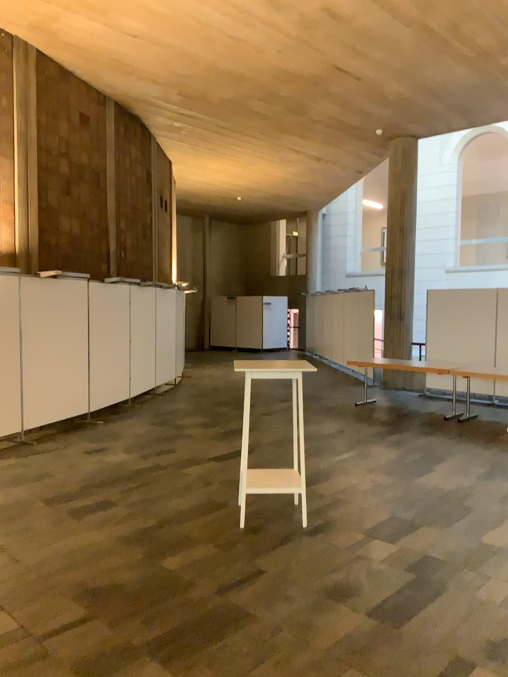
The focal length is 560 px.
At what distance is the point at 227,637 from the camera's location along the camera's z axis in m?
2.75

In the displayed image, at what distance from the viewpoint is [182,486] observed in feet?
16.0

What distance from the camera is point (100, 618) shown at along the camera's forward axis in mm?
2896

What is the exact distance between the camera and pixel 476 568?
350 centimetres

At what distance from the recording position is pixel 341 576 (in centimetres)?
339

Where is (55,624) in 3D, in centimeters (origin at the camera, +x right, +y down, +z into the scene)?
(-99, 148, 284)

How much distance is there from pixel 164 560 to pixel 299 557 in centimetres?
86

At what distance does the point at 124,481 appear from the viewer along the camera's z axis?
499cm

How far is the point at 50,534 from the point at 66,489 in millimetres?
888

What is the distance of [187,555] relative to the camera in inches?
144

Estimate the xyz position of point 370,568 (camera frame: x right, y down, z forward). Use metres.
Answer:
(0.73, 1.47, 3.49)

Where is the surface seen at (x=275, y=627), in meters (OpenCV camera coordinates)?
(0.11, 1.50, 2.85)

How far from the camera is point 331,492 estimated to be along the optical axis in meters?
4.82

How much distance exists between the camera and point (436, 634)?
281 centimetres
